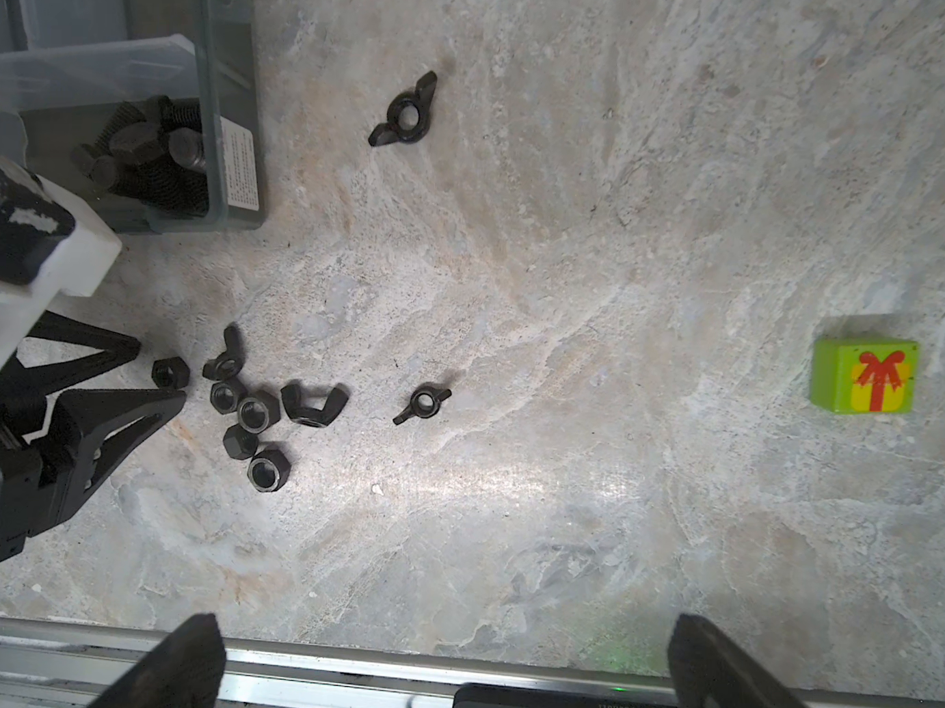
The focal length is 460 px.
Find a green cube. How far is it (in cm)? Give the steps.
Pixel: (864, 369)
Edge pixels: (864, 337), (864, 413)
Size in pixels = 413 - 337 = 76 px
Actual size: about 3.1 cm
Depth = focal length * actual size / size in pixels = 460 * 3.1 / 76 = 18.8 cm
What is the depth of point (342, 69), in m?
0.23
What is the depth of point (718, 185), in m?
0.21
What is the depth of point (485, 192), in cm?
23.1
